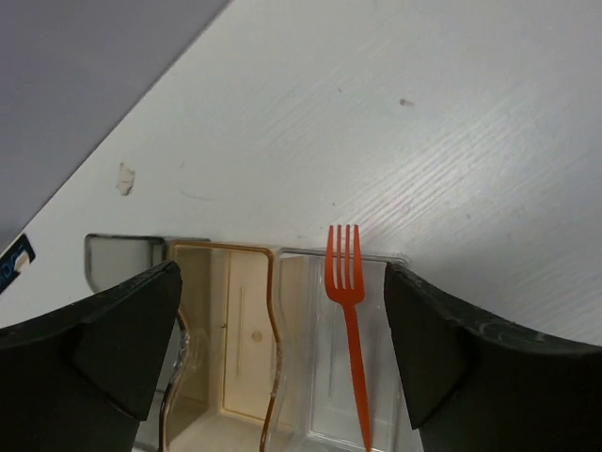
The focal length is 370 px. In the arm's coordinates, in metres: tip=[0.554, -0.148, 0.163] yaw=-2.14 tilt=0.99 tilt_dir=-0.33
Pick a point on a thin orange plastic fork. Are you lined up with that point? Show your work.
Thin orange plastic fork: pixel (348, 294)
Where the gripper would land if lowered vertically: (327, 266)
Gap right in the picture: about 0.011 m
Gap up in the picture: about -0.017 m
Picture right, in the arm's axes = (cos(yaw), sin(yaw)) = (cos(-2.14), sin(-2.14)) = (-0.539, -0.842)
Picture up, in the arm's axes = (-sin(yaw), cos(yaw)) = (0.842, -0.539)
Move = gap right * picture right + gap up * picture up = 0.011 * (-0.539, -0.842) + (-0.017) * (0.842, -0.539) = (-0.020, 0.000) m
Target = tip + move = (0.554, -0.148) + (-0.020, 0.000) = (0.534, -0.148) m
Length of the move = sqrt((-0.020)^2 + 0.000^2) = 0.02000 m
Lined up (within 0.02 m)? 0.02000 >= 0.02, so no
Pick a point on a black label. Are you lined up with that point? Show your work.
Black label: pixel (20, 254)
Where the gripper would land if lowered vertically: (327, 266)
Gap right in the picture: about -0.383 m
Gap up in the picture: about 0.004 m
Picture right, in the arm's axes = (cos(yaw), sin(yaw)) = (cos(-2.14), sin(-2.14)) = (-0.539, -0.842)
Picture up, in the arm's axes = (-sin(yaw), cos(yaw)) = (0.842, -0.539)
Move = gap right * picture right + gap up * picture up = -0.383 * (-0.539, -0.842) + 0.004 * (0.842, -0.539) = (0.210, 0.320) m
Target = tip + move = (0.554, -0.148) + (0.210, 0.320) = (0.764, 0.172) m
Length of the move = sqrt(0.210^2 + 0.320^2) = 0.383 m
Lined up (within 0.02 m)? 0.383 >= 0.02, so no
